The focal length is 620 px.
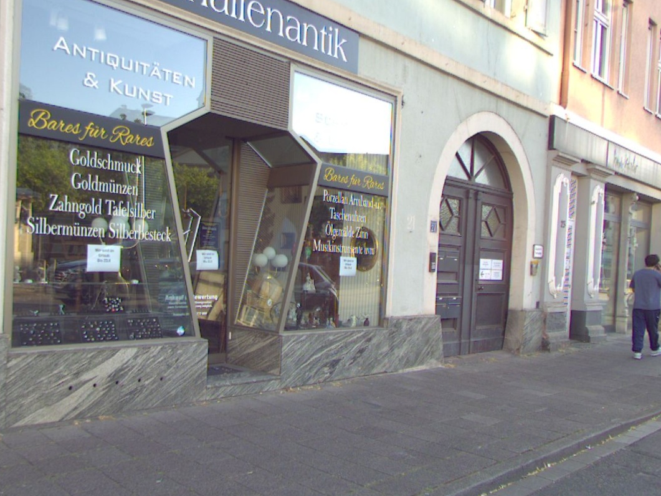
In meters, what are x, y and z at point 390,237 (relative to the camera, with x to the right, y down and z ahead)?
(0.71, -0.11, 7.72)

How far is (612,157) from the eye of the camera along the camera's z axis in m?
12.8

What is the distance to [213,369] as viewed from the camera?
623cm

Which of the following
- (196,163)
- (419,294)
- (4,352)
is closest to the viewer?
(4,352)

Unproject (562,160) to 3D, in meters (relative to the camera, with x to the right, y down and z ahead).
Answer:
(3.85, -1.40, 11.13)

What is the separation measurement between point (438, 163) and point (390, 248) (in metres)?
1.52

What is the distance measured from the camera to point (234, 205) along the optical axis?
6.86 m

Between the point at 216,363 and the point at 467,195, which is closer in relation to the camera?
the point at 216,363

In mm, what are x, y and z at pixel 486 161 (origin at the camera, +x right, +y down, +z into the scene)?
(2372, -1281, 10052)

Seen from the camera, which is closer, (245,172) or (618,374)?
(245,172)

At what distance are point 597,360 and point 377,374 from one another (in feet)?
14.8

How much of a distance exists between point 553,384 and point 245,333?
374cm

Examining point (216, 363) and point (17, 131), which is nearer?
point (17, 131)

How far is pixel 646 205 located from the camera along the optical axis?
16.4 m

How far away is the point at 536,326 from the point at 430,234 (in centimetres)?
330

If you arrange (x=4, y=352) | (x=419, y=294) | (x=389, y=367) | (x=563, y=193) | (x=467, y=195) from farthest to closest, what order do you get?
(x=563, y=193)
(x=467, y=195)
(x=419, y=294)
(x=389, y=367)
(x=4, y=352)

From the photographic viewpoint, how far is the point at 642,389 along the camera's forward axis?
778cm

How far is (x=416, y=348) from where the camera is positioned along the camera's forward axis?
8044mm

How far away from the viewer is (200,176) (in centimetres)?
1172

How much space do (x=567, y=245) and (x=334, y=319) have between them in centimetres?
562

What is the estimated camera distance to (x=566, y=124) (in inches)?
439

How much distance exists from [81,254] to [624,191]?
11.4m

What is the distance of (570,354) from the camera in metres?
10.5
